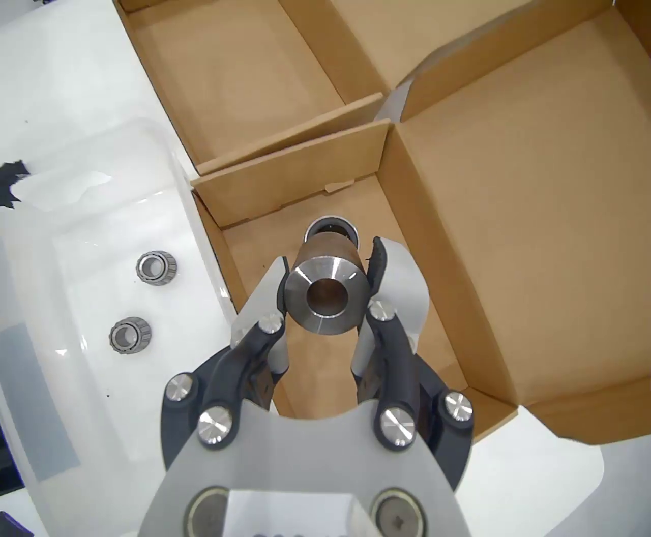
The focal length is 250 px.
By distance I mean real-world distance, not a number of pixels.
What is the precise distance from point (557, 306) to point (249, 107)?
1.263 feet

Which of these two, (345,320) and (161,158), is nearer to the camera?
(345,320)

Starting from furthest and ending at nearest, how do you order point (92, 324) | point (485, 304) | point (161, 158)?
point (161, 158)
point (92, 324)
point (485, 304)

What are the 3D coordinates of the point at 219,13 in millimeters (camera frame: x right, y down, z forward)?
(-136, -335, 308)

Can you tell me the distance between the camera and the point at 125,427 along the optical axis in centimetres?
24.0

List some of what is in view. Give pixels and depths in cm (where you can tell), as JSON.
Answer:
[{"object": "metal cylinder", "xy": [326, 296], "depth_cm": 11.0}, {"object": "clear bin", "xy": [165, 153]}]

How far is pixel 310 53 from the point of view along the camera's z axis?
31.2cm

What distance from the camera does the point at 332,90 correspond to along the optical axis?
30.8cm

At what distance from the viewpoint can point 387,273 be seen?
0.10 metres

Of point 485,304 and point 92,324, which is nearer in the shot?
point 485,304

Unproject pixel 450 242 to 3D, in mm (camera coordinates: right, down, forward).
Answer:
(126, -16, 229)

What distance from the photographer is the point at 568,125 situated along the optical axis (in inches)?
7.00

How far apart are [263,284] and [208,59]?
0.35 metres

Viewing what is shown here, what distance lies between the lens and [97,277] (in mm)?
257

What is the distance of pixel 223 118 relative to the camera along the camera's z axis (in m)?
0.29

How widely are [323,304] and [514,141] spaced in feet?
0.74

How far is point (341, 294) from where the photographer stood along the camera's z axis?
11.0 centimetres

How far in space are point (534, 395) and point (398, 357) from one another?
244 millimetres
